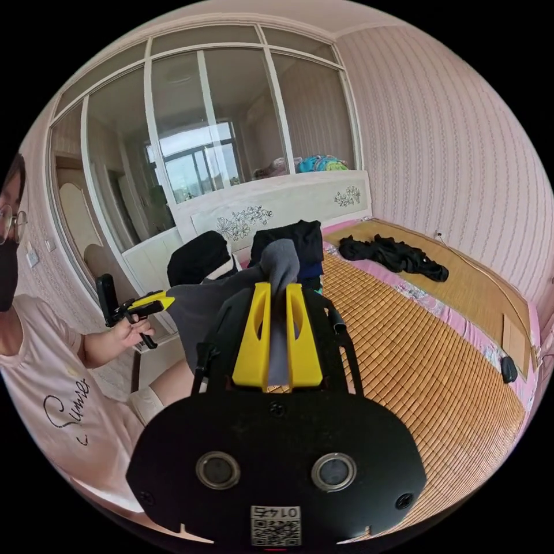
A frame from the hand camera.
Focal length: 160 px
From the camera, how far is the spot at (x=375, y=335)?
Answer:
Approx. 52.7 centimeters.
If you measured straight from the spot at (x=197, y=278) to the spot at (x=161, y=273) with a ruler, what would you get?
Answer:
Approx. 81.1 centimeters.
Estimate the distance that separates the spot at (x=402, y=390) and the spot at (x=364, y=201).
Answer:
Approx. 166.7 centimeters.
please estimate depth for the spot at (x=298, y=210)
Answer:
Approx. 116.4 centimeters.
Compared with the spot at (x=197, y=278), is the spot at (x=364, y=201) closer to the camera? Yes or no?
Answer:
No.
For this image, determine the depth of the spot at (x=402, y=390).
Answer:
Approx. 34.5 centimeters.
What is the depth value of the spot at (x=161, y=273)?
Answer:
Approx. 103.3 centimeters.
Report the depth value at the spot at (x=358, y=241).
Answer:
Approx. 99.6 centimeters.
